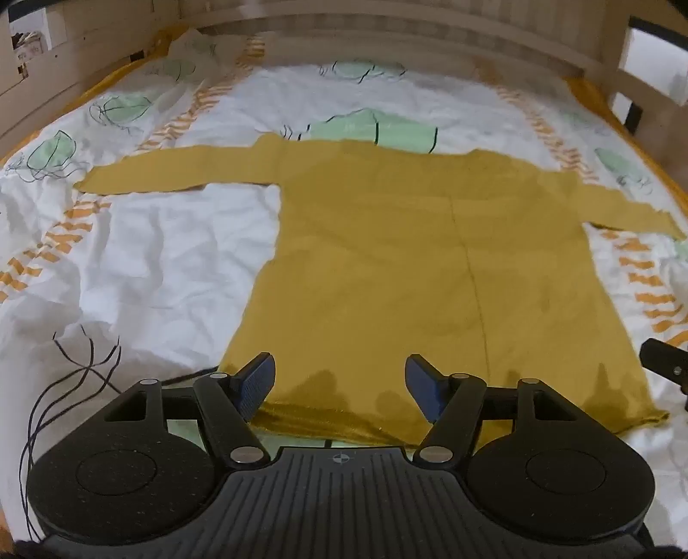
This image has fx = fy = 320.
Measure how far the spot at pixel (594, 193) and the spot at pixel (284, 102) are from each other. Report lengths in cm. 64.0 cm
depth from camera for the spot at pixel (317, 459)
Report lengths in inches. 2.4 in
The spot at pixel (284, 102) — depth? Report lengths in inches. 23.8 in
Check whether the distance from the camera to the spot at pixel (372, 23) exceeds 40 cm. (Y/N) Y
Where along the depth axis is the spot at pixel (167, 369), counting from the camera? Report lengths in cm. 21.7 cm
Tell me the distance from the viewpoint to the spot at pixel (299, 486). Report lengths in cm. 5.2 cm
